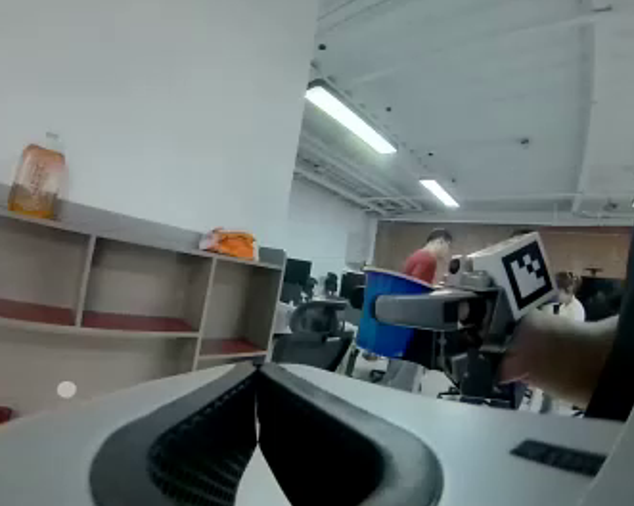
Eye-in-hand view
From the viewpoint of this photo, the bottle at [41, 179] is 41.6 centimetres away.
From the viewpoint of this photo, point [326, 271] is 487.4 centimetres away.
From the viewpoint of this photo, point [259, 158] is 97.0 centimetres away.
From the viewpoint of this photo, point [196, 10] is 70.4 centimetres away.
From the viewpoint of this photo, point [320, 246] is 473.2 centimetres away.
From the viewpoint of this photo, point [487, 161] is 334.2 centimetres away.
